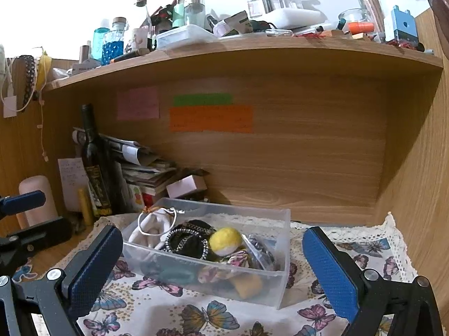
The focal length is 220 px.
width of the yellow-and-white soft ball located at (226, 241) in scene ... 47 millimeters
larger camera distance the yellow-and-white soft ball located at (226, 241) or the dark wine bottle located at (95, 161) ... The dark wine bottle
the butterfly-print cloth located at (203, 329) distance from lens ... 218 millimeters
